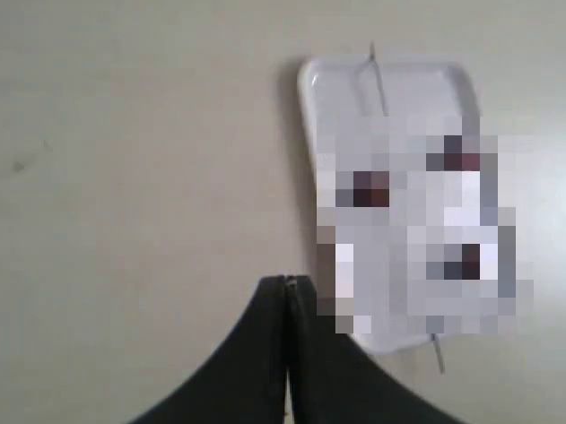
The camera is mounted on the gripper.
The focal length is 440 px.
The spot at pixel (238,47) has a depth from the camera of 0.363 meters.
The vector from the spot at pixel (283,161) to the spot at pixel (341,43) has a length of 0.132 meters.
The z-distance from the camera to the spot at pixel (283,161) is 0.360 meters.
